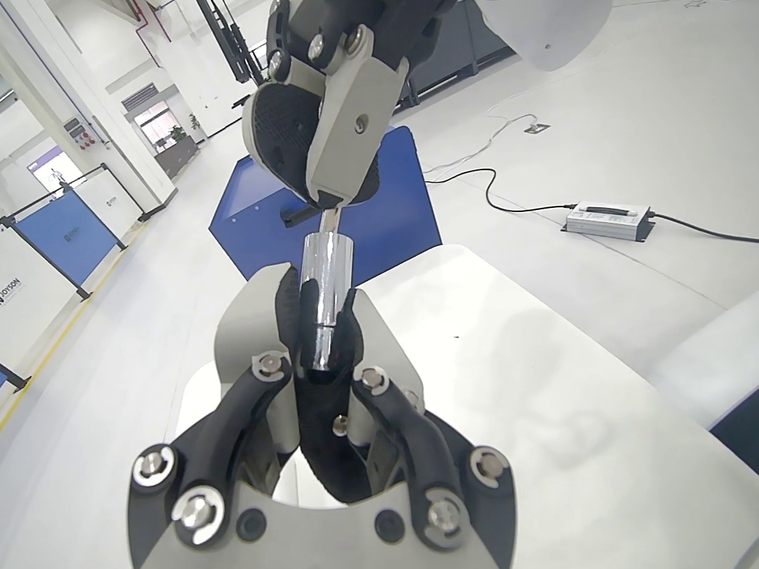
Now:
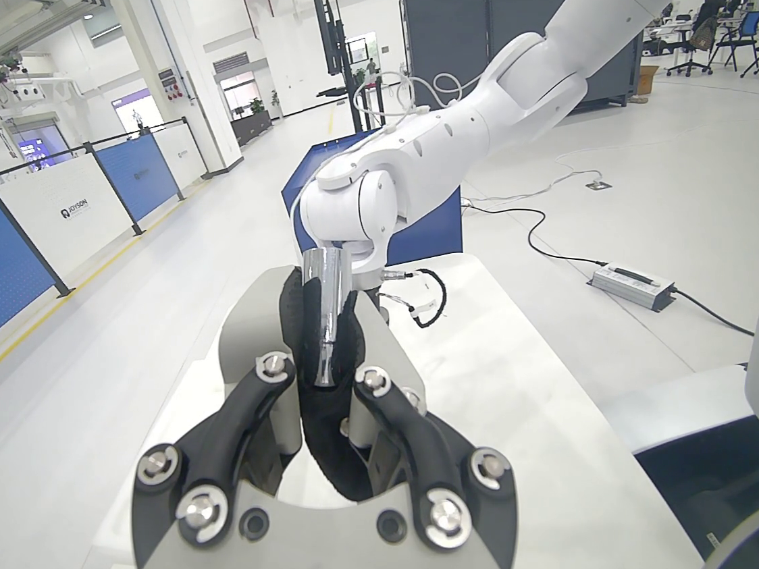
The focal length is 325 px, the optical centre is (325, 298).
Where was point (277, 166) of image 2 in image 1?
[214, 189]
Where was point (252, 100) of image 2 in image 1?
[171, 129]
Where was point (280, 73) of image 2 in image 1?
[193, 95]
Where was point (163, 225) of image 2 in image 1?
[110, 280]
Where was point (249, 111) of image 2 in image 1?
[171, 141]
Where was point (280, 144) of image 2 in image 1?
[213, 166]
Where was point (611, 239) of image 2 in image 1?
[569, 179]
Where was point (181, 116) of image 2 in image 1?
[100, 163]
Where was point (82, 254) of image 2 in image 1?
[29, 337]
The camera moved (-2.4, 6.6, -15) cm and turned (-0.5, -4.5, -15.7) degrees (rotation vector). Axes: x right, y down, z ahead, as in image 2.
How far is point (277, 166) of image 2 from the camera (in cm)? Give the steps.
In image 1: (214, 189)
Lens distortion: small
Corrected for the turn = (214, 189) rotated by (0.5, 4.5, 15.7) degrees = (274, 166)
Parallax in x = 274 - 277 = -3 px, too small to triangulate
Depth by eye ≈ 540.7 cm
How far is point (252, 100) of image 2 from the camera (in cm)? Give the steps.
In image 1: (171, 129)
Lens distortion: small
Corrected for the turn = (171, 129) rotated by (0.5, 4.5, 15.7) degrees = (250, 99)
Parallax in x = 250 - 252 = -2 px, too small to triangulate
Depth by eye ≈ 687.9 cm
